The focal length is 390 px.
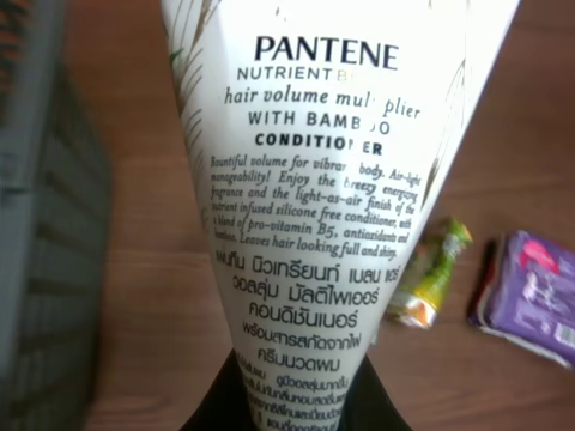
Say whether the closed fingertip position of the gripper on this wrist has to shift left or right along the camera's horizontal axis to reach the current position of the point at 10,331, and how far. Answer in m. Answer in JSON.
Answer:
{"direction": "left", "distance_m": 0.128}

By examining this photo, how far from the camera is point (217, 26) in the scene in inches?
2.57

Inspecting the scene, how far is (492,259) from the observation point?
19.49 inches

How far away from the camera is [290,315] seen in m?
0.07

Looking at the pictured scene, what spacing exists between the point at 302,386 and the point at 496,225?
0.54 m

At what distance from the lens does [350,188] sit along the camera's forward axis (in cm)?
6.6

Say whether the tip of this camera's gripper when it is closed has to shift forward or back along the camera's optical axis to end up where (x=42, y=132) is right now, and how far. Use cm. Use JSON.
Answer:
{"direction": "forward", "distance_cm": 10.8}

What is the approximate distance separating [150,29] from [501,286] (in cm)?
55.9

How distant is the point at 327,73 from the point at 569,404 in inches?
24.05

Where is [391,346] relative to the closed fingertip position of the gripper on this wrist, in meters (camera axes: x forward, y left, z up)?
(0.381, -0.128, -0.127)

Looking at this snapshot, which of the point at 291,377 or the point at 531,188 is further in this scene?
the point at 531,188

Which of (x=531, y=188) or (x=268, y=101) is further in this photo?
(x=531, y=188)

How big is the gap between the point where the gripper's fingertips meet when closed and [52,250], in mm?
239

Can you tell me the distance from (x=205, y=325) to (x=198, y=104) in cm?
41.9

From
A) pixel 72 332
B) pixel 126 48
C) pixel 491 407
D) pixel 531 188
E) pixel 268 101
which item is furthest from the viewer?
pixel 531 188

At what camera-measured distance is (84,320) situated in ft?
1.18

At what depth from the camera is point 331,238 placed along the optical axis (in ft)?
0.21

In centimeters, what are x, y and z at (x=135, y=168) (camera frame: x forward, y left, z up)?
(48.2, 18.8, 5.9)

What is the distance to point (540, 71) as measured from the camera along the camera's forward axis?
59.9 cm

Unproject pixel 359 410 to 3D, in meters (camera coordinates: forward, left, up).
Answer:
(0.064, -0.012, -0.032)

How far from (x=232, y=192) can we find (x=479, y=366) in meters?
0.52

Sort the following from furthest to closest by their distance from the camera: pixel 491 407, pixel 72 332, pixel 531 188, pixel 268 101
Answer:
pixel 531 188, pixel 491 407, pixel 72 332, pixel 268 101

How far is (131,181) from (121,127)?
0.07m

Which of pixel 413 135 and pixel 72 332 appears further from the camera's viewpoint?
pixel 72 332

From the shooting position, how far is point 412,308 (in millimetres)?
433

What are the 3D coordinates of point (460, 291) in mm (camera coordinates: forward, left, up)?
(503, -224, -99)

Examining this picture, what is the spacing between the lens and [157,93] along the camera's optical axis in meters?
0.51
